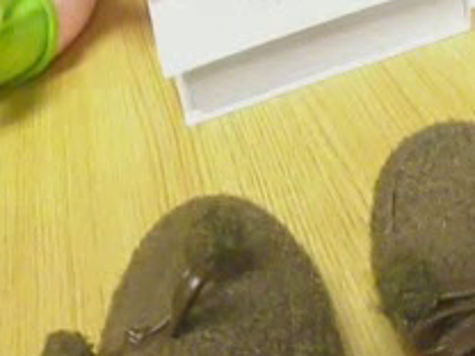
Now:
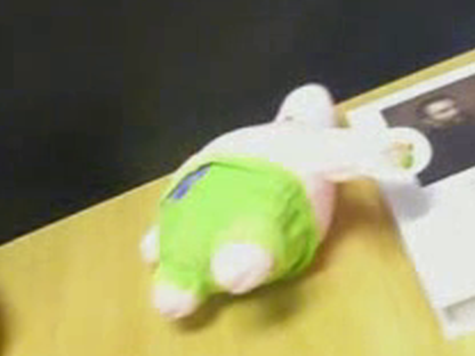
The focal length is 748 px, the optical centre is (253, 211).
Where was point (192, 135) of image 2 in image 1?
out of view
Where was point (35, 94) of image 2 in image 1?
out of view
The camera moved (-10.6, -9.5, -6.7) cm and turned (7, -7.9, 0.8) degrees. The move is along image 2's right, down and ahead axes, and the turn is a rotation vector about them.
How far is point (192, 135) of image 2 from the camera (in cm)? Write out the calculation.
Same point in image 1: out of view, so can't triangulate
Depth ≈ 82.0 cm
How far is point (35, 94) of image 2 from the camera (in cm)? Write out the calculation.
Same point in image 1: out of view, so can't triangulate
Depth ≈ 77.2 cm
